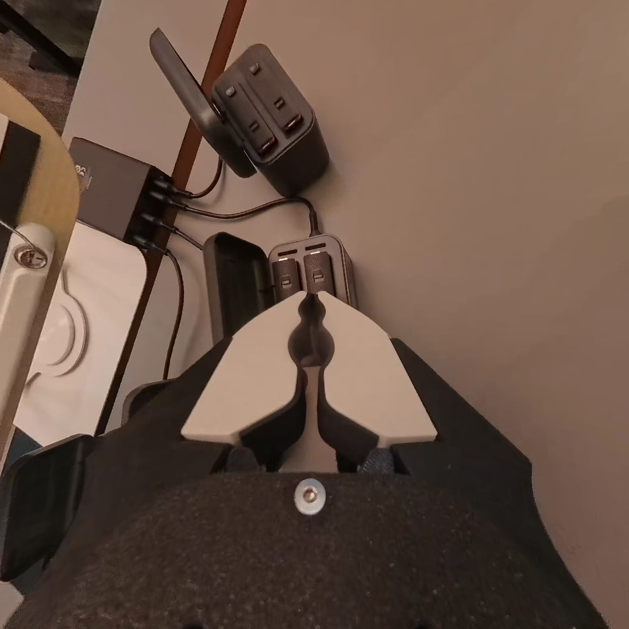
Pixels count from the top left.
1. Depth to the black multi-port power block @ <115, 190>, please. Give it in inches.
8.9
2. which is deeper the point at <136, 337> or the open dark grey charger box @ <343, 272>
point at <136, 337>
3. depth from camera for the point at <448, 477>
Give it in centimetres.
5.6
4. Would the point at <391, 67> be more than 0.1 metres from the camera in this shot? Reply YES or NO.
YES
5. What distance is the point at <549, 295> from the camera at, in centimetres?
16.5
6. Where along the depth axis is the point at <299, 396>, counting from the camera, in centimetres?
7.4
